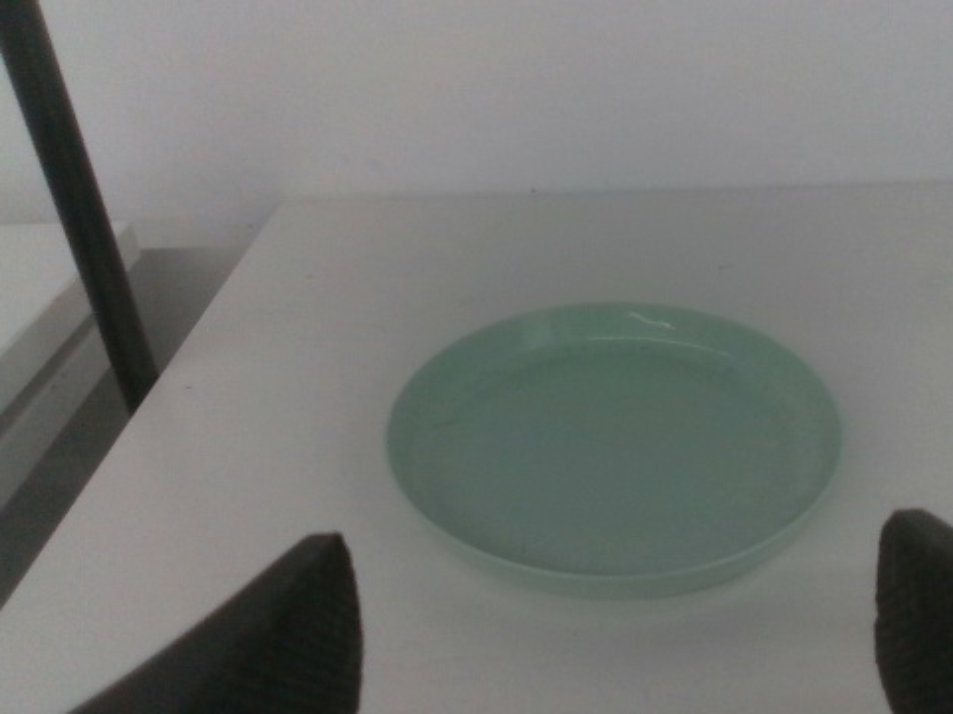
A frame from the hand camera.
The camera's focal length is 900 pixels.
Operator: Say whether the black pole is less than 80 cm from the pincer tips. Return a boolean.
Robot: true
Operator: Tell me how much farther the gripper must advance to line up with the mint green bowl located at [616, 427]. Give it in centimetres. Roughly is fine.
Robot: About 26 cm, forward only.
